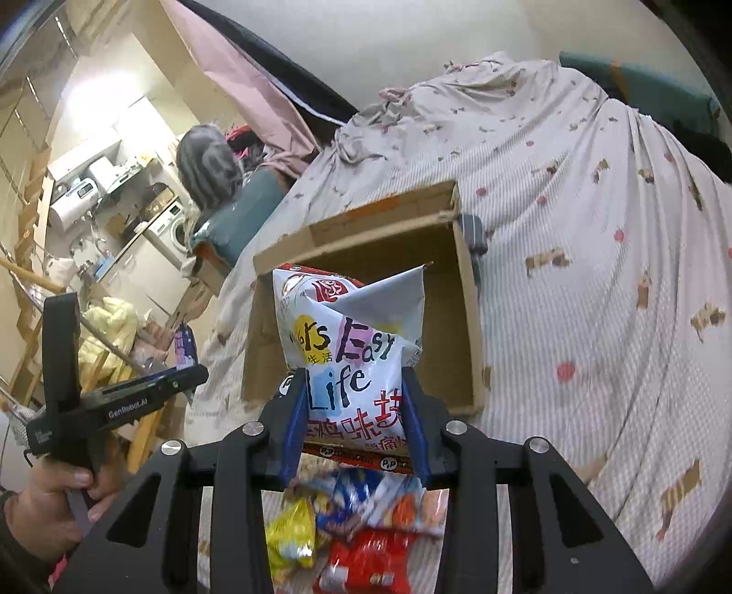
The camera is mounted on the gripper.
> Who's farther from the camera here, the spot at <243, 299> or the white crisp bag at <348, 352>?
spot at <243, 299>
> distance camera the spot at <379, 437>
Give it in mm. Just the number.
104
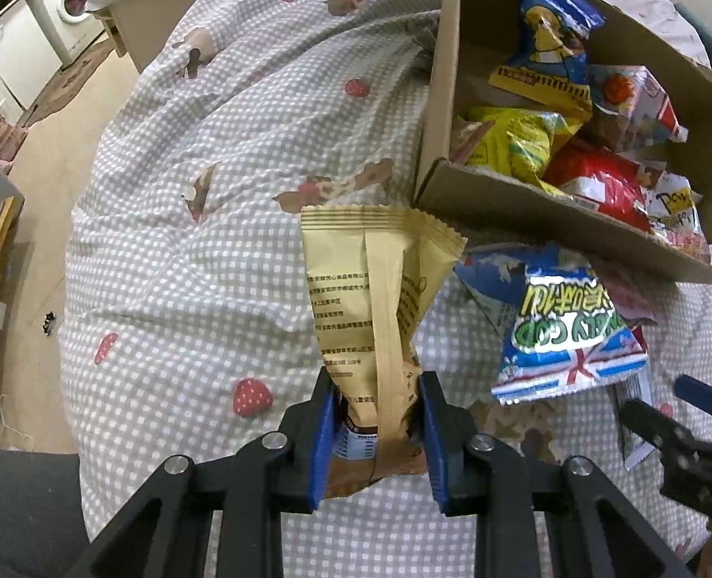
> Who's farther from the camera here, the cardboard box at <525, 209> or the tan snack packet at <369, 295>?
cardboard box
> distance camera the bed at <213, 219>
Give it in mm. Just the number.
205
